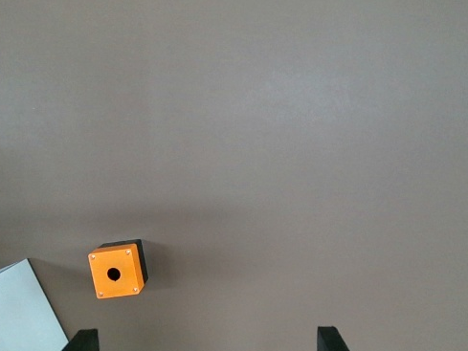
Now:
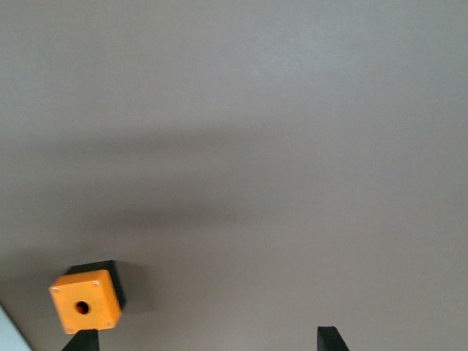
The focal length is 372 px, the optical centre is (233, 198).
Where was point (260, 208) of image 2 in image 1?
[270, 198]
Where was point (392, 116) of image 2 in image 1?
[379, 125]
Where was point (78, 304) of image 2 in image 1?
[109, 270]
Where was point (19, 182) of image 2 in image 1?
[70, 167]
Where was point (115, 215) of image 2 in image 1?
[147, 199]
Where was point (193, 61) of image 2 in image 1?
[222, 76]
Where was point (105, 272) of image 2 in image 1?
[135, 245]
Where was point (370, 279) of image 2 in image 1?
[362, 266]
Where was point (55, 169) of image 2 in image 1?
[102, 157]
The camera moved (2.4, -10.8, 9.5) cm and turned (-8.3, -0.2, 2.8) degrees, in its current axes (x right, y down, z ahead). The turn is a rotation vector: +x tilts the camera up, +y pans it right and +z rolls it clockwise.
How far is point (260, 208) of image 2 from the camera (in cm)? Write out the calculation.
In image 1: (270, 198)
Lens distortion: small
Corrected for the turn = (270, 198) rotated by (8.3, 0.2, -2.8) degrees = (270, 142)
Parallax in y = 142 - 208 = -66 px
Pixels from centre = 142 - 198 = -56 px
Depth = (focal length · move down - pixels from centre · move ahead) / parallax = (372 · (-10.8) - (-56) · 9.5) / (-66) = (-4017.6 - (-532)) / (-66) = -3485.6 / (-66) = 52.8 cm
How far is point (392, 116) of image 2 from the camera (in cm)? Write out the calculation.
In image 1: (379, 125)
Lens distortion: small
Corrected for the turn = (379, 125) rotated by (8.3, 0.2, -2.8) degrees = (381, 59)
Parallax in y = 59 - 116 = -57 px
Pixels from centre = 59 - 198 = -139 px
Depth = (focal length · move down - pixels from centre · move ahead) / parallax = (372 · (-10.8) - (-139) · 9.5) / (-57) = (-4017.6 - (-1320.5)) / (-57) = -2697.1 / (-57) = 47.3 cm
